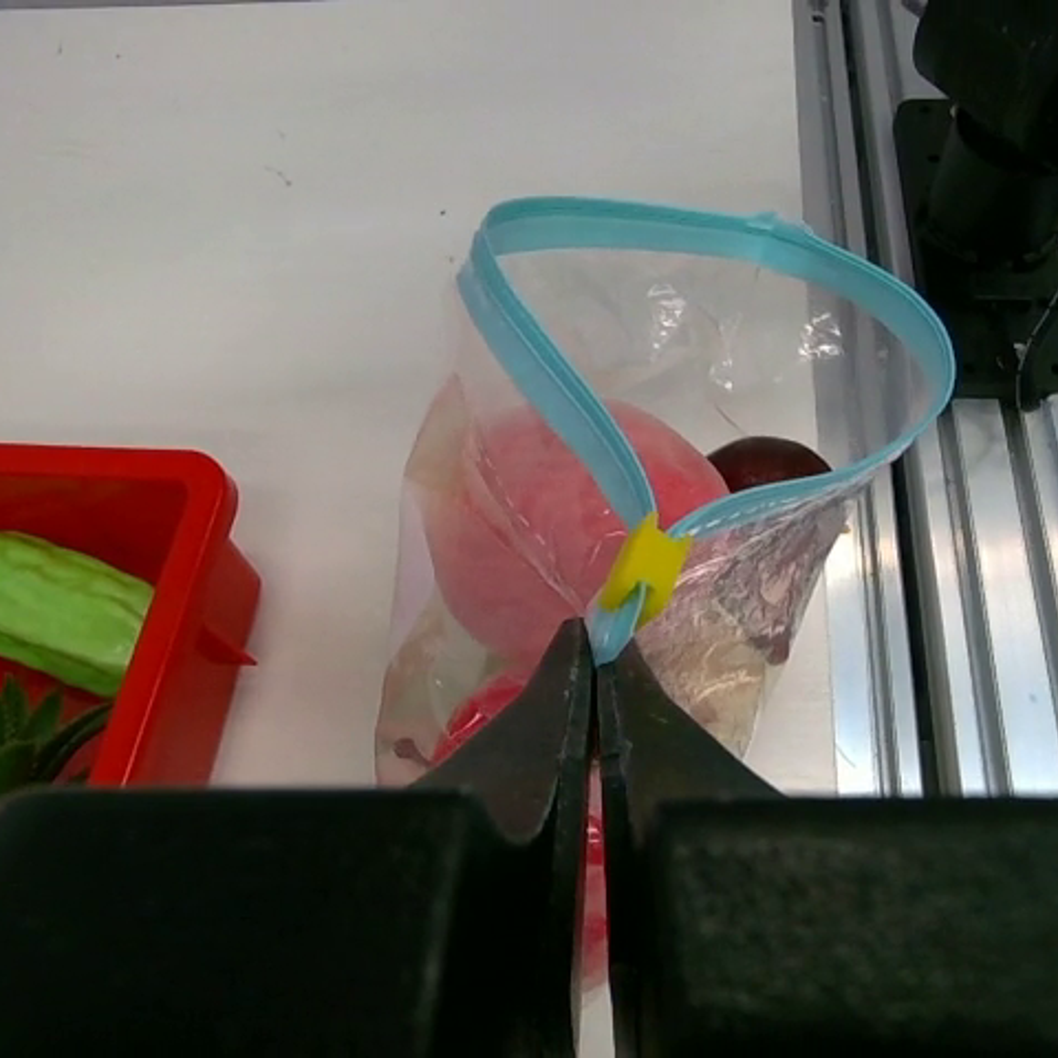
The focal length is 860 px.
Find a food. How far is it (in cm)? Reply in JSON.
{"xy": [29, 600], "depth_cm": 32.3}
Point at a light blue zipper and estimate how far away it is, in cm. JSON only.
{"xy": [583, 408], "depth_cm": 14.8}
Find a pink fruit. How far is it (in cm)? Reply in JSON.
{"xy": [525, 534], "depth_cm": 18.9}
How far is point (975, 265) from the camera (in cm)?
41.4
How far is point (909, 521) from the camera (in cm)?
38.2
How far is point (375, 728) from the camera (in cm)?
34.3
